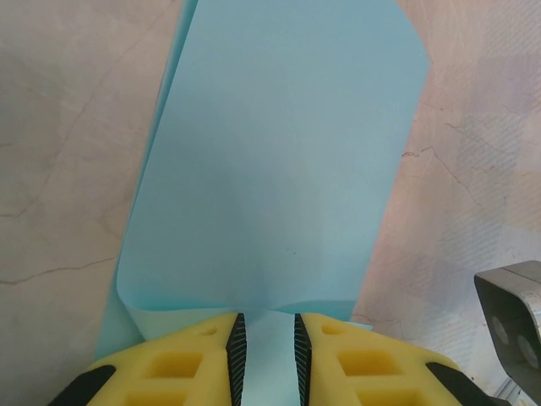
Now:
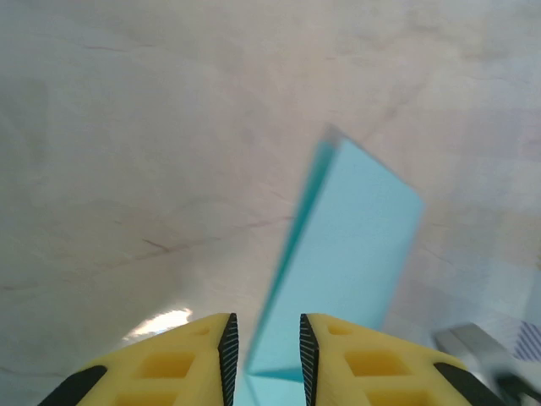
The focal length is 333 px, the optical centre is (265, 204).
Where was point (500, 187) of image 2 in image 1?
[527, 108]
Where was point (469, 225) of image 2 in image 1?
[491, 145]
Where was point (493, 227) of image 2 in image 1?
[516, 160]
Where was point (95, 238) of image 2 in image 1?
out of view
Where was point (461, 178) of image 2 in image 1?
[484, 70]
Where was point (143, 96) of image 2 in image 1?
out of view
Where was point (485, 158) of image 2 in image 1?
[513, 57]
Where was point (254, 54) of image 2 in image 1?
out of view
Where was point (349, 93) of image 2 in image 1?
out of view
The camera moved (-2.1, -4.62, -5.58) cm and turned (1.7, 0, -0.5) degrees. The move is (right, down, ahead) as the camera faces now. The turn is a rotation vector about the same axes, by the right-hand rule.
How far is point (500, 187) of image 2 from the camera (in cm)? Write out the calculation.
Same point in image 1: (527, 108)
Lens distortion: small
With the camera's turn undone = (527, 108) rotated by (-1.7, 0, 0.5) degrees = (526, 121)
Disparity in y = 121 − 187 = -66 px
Pixels from centre = 121 − 204 = -83 px
Depth = (focal length × move down − pixels from centre × move ahead) ÷ disparity = (333 × (-4.62) − (-83) × (-5.58)) ÷ (-66) = (-1538.46 − 463.14) ÷ (-66) = -2001.6 ÷ (-66) = 30.3 cm
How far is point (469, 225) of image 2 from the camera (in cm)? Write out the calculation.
Same point in image 1: (491, 145)
Lens distortion: small
With the camera's turn undone = (491, 145) rotated by (-1.7, 0, 0.5) degrees = (490, 157)
Disparity in y = 157 − 225 = -68 px
Pixels from centre = 157 − 204 = -47 px
Depth = (focal length × move down − pixels from centre × move ahead) ÷ disparity = (333 × (-4.62) − (-47) × (-5.58)) ÷ (-68) = (-1538.46 − 262.26) ÷ (-68) = -1800.72 ÷ (-68) = 26.5 cm
